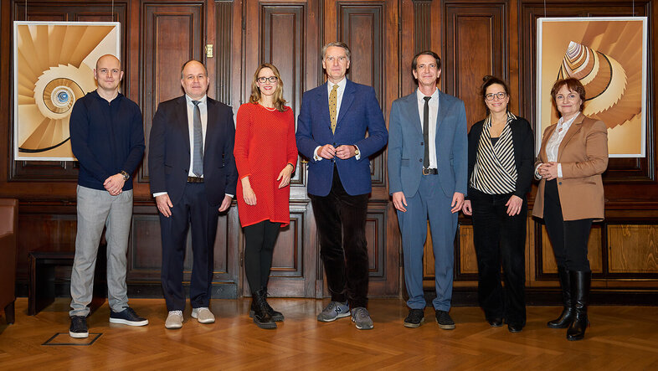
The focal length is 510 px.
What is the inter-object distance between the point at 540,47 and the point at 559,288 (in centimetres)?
205

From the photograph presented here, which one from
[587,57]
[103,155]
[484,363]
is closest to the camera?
[484,363]

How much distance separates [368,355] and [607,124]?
10.0 ft

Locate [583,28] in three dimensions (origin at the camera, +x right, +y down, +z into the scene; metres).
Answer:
(2.18, -1.35, 4.36)

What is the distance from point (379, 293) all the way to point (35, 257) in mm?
2733

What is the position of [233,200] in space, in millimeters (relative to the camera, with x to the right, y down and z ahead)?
(-829, 130, 4383)

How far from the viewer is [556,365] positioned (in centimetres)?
267

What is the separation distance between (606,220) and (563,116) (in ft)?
4.11

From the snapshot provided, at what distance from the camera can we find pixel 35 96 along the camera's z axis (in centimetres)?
440

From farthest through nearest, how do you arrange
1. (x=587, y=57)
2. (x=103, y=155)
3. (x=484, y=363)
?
(x=587, y=57)
(x=103, y=155)
(x=484, y=363)

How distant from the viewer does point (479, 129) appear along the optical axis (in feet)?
11.6

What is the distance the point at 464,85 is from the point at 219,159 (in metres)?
2.23

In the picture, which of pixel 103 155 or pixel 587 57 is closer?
pixel 103 155

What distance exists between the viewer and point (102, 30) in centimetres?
438

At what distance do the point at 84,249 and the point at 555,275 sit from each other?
3605 mm

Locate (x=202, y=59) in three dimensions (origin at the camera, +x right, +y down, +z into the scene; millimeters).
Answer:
(-1108, -1104, 4430)

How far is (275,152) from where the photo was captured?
3.34 meters

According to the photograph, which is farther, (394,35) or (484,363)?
(394,35)

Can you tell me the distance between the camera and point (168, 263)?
3434 millimetres

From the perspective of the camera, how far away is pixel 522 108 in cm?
438

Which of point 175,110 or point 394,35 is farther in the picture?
point 394,35

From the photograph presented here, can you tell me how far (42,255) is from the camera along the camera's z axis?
3805 mm

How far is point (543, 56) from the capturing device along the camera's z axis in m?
4.35
